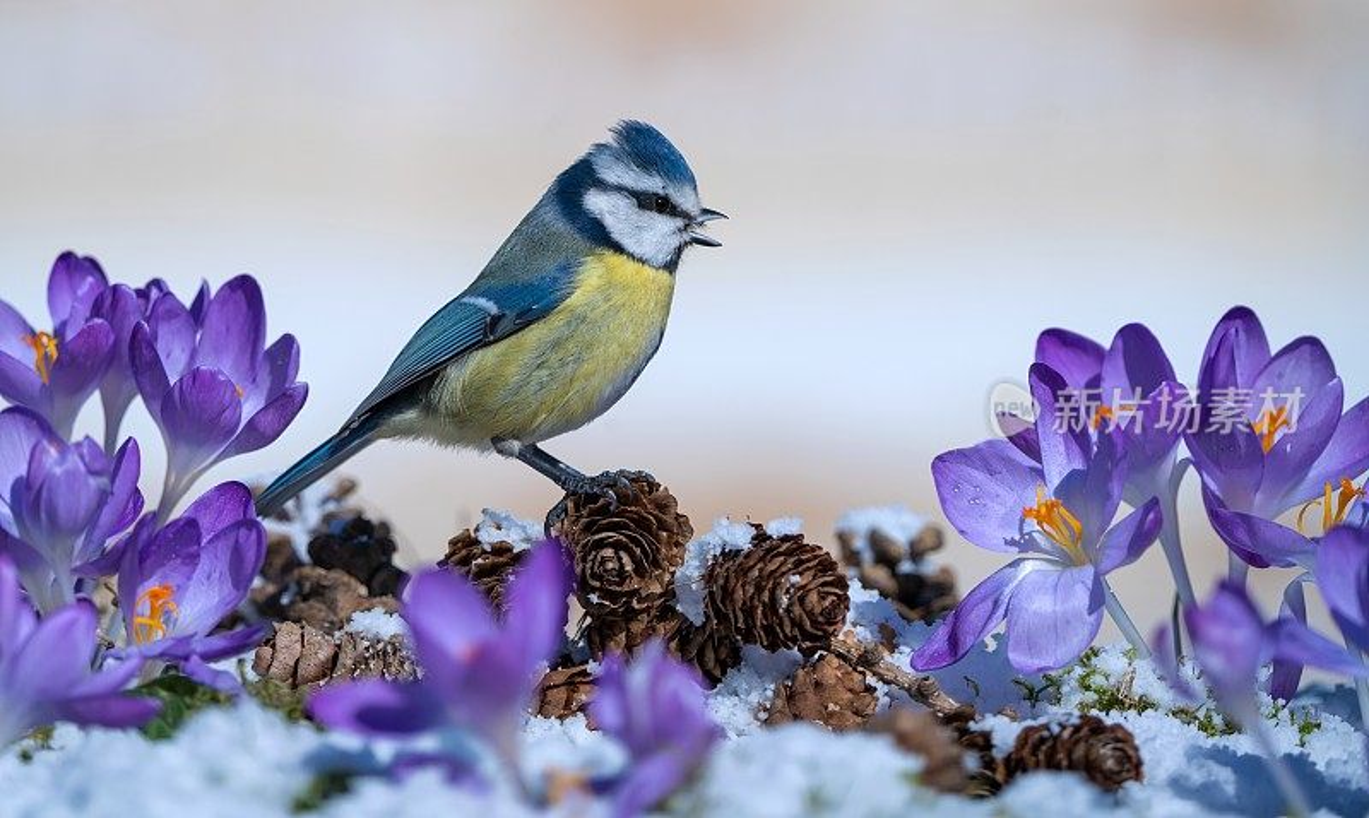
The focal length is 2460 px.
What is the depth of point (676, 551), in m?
0.481
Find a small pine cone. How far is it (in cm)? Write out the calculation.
Pixel: (329, 656)
Edge pixels: (255, 654), (413, 659)
Size in pixels = √((413 − 255)² + (659 − 654)²) = 158 px
Actual size ≈ 3.0 cm
Distance from the camera = focal length × actual size ÷ size in pixels = 2460 × 3.0 ÷ 158 = 46.7 cm
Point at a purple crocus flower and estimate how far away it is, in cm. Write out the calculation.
Pixel: (1043, 539)
Edge pixels: (1015, 666), (1063, 379)
Size in pixels = √((1063 − 1015)² + (666 − 379)²) = 291 px
Actual size ≈ 5.4 cm
Distance from the camera = focal length × actual size ÷ size in pixels = 2460 × 5.4 ÷ 291 = 45.6 cm
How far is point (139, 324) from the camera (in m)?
0.468
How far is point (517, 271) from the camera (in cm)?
69.2
